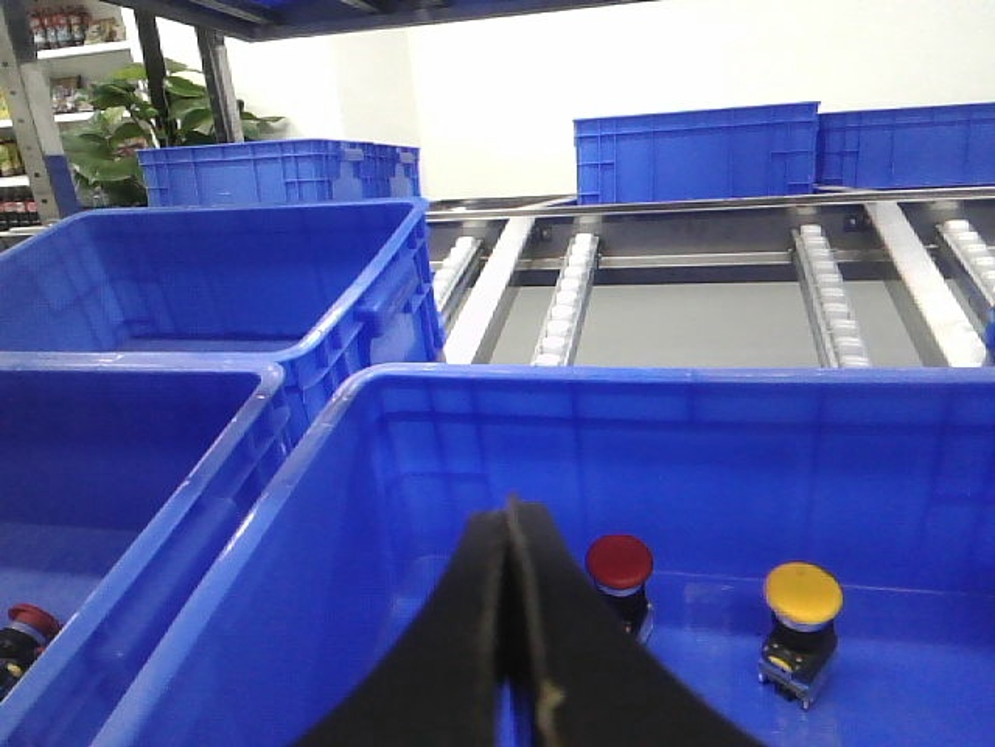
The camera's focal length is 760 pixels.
Which one is more distant from the lens: the red button at (x=619, y=561) or the blue box at (x=751, y=151)? -> I think the blue box.
I'd like to know the width of the red button at (x=619, y=561). Report lengths in cm. -> Close to 3.7 centimeters.
Distance, the blue box at (x=751, y=151) to the red button at (x=619, y=561)? Report lengths in cm. -> About 115.5 centimeters, straight-line.
From the camera, how far is the yellow button at (x=802, y=595)? Report lengths in cm. -> Looks like 40.9 centimeters.
